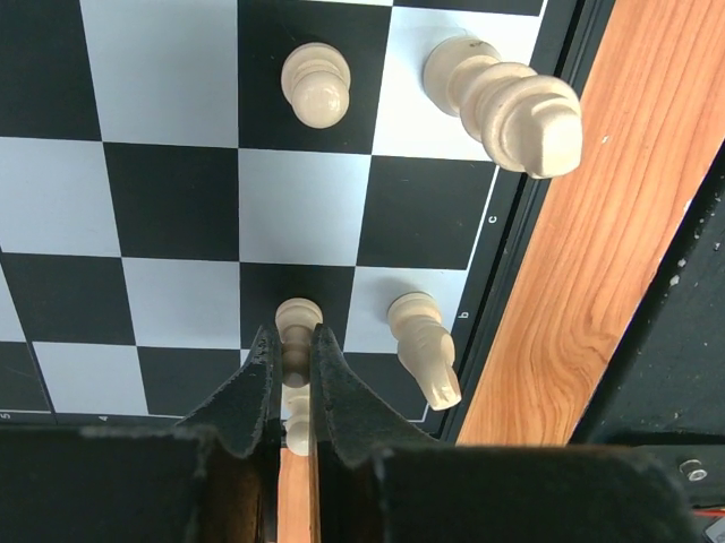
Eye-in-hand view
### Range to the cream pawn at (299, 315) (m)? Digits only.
0.149

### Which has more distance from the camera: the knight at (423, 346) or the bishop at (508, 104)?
knight

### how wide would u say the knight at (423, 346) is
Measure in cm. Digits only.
1.6

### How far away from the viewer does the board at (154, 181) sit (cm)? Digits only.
13.4

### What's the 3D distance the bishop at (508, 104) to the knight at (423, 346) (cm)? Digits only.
7.5

